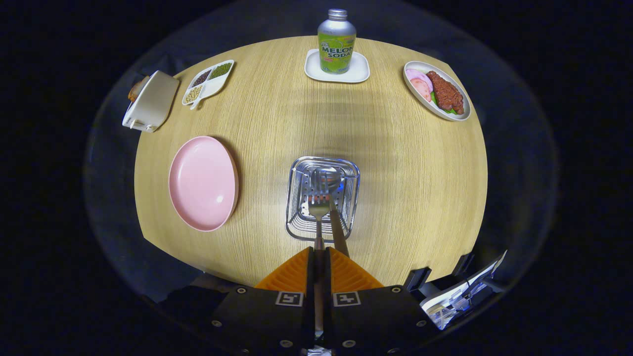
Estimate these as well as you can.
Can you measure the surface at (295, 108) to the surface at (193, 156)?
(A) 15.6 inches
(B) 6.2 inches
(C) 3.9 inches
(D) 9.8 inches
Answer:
(D) 9.8 inches
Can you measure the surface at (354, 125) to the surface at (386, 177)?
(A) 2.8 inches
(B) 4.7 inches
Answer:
(B) 4.7 inches
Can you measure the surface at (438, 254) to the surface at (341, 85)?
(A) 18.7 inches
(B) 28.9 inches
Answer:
(A) 18.7 inches
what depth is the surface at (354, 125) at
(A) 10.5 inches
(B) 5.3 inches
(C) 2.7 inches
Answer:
(A) 10.5 inches
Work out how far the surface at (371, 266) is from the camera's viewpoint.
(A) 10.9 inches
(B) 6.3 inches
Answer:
(A) 10.9 inches
